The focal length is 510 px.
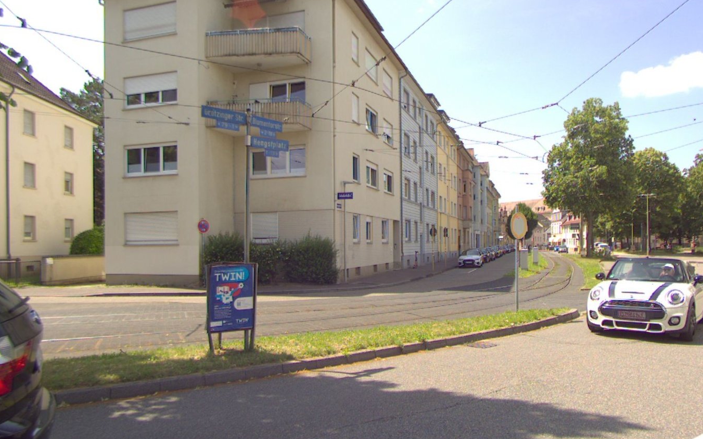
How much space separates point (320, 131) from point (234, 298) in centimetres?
1732

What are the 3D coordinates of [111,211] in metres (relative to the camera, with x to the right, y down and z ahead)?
(-11.14, -0.35, 24.00)

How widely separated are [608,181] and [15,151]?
55334 mm

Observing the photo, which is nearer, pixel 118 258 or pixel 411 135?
pixel 118 258

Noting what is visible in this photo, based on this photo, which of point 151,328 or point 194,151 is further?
point 194,151

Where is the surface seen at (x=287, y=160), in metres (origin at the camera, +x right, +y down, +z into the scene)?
(-3.67, -3.25, 29.60)

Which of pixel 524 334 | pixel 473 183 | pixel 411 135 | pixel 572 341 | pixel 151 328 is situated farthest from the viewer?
pixel 473 183

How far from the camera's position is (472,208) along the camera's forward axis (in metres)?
79.3

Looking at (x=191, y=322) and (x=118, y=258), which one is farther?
(x=118, y=258)

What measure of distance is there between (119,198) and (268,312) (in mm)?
14276

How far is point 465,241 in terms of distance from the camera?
239 feet

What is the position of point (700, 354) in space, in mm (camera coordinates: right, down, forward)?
(4911, 1836, 7095)

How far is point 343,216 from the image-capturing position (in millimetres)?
25209

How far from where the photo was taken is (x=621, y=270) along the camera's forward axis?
1136 cm

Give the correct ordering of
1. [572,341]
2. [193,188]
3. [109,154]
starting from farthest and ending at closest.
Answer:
[109,154], [193,188], [572,341]

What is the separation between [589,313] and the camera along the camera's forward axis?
9.54 meters

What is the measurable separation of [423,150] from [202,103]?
39.8 meters

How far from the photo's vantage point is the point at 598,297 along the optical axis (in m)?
9.46

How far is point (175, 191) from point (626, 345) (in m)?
19.5

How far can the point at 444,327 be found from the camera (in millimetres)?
8806

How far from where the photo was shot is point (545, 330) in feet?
30.9

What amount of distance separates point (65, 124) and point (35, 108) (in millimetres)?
3363

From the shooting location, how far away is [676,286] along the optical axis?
8958mm
